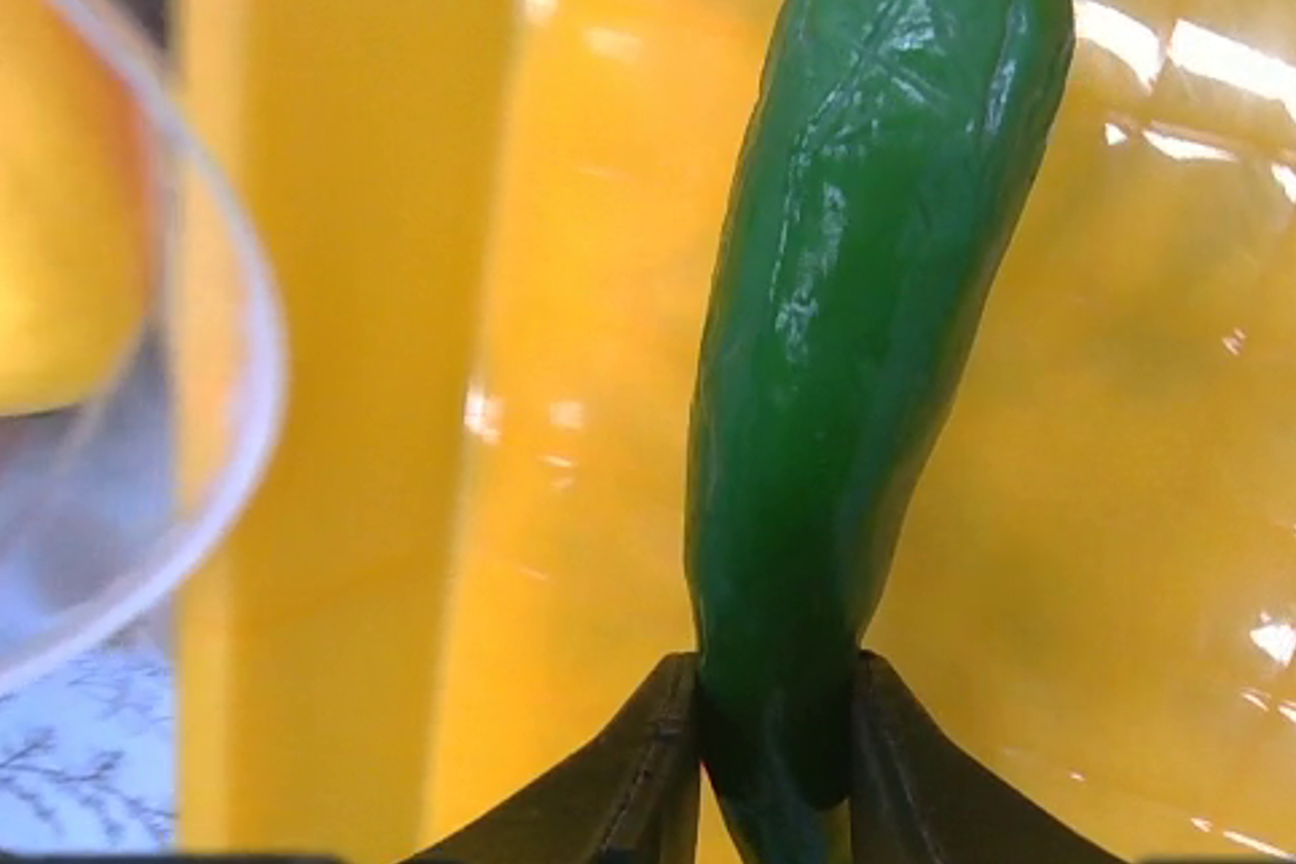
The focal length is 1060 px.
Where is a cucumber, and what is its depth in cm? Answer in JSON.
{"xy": [921, 49], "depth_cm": 9.2}
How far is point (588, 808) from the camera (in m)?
0.089
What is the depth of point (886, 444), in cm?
11.0
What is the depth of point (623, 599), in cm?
21.7
